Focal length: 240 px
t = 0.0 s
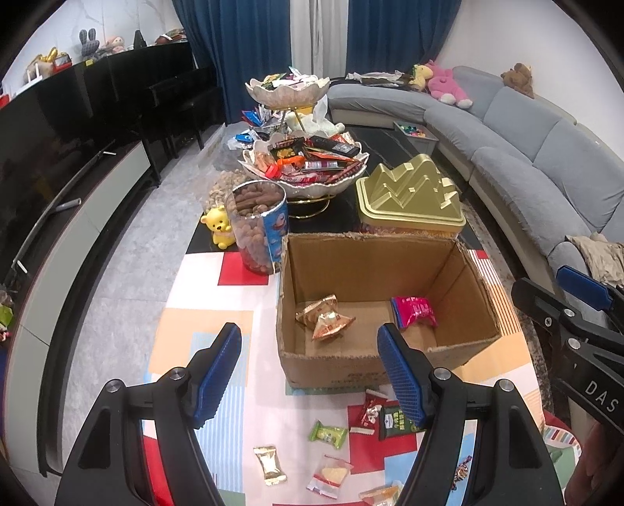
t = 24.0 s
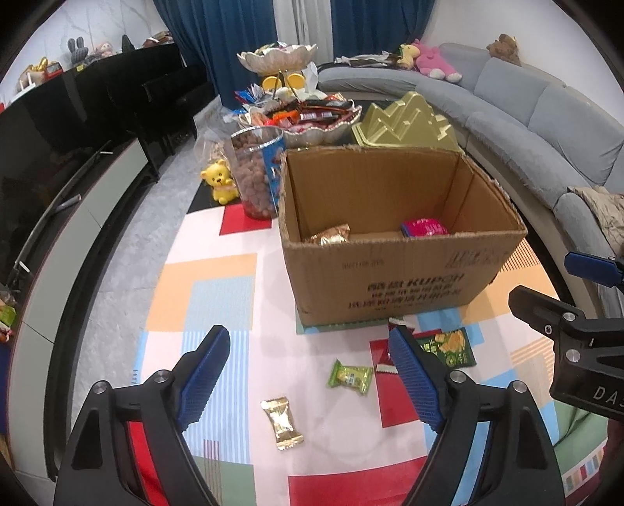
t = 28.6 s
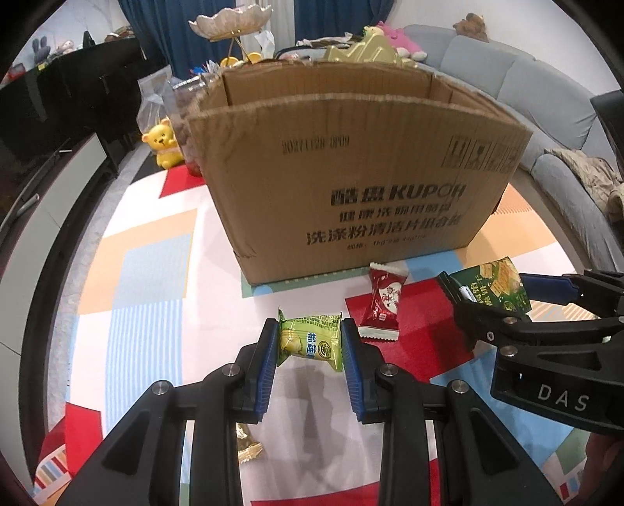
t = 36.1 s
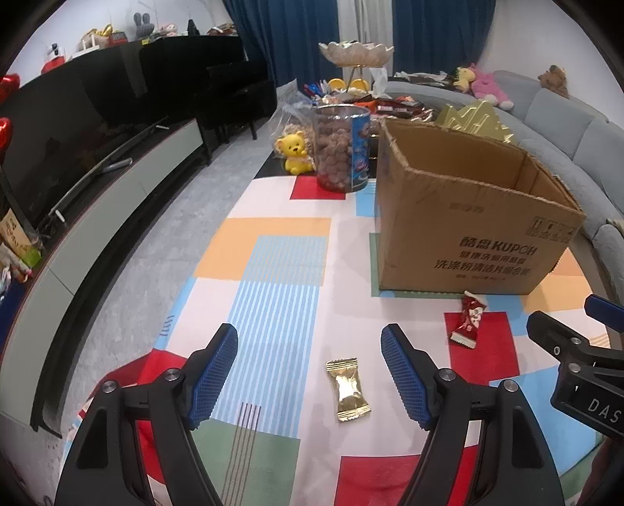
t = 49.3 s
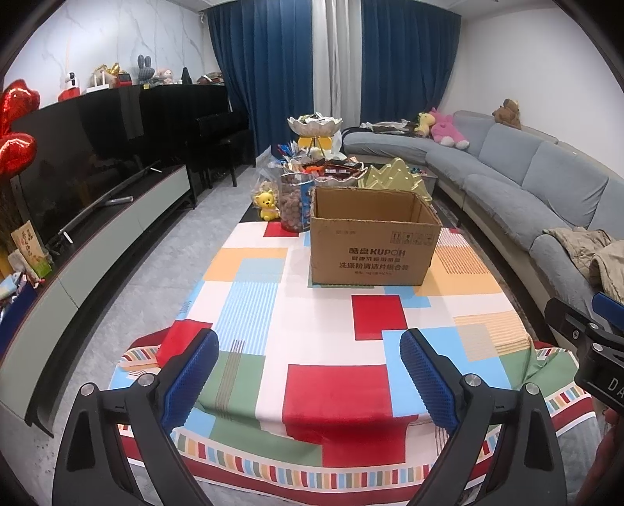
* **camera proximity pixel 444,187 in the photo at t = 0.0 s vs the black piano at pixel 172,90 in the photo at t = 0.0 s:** pixel 444,187 in the photo at t = 0.0 s
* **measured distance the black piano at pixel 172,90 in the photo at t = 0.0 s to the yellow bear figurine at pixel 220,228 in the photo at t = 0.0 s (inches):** 62.8
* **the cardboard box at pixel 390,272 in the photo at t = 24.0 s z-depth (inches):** 7.8
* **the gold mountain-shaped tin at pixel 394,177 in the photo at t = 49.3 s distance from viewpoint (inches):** 23.3
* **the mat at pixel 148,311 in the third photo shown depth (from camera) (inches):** 7.8
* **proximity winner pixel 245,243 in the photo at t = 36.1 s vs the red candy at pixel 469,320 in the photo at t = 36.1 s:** red candy at pixel 469,320 in the photo at t = 36.1 s
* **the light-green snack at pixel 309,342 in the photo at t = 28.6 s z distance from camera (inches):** 4.4
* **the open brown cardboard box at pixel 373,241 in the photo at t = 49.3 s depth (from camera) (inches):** 16.2
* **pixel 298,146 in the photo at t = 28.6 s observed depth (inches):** 4.2
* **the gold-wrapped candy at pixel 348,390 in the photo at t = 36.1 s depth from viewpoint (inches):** 7.7
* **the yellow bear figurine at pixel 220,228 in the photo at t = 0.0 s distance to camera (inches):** 17.4
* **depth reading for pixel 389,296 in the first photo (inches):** 14.8
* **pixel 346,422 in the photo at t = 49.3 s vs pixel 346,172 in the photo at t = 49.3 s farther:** pixel 346,172 in the photo at t = 49.3 s
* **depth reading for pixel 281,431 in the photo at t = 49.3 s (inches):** 11.1
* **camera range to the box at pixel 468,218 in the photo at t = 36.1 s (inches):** 6.7
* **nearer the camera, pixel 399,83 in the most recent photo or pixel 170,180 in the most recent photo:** pixel 170,180 in the most recent photo
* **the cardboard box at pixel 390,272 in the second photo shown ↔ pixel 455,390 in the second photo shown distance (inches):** 5.5
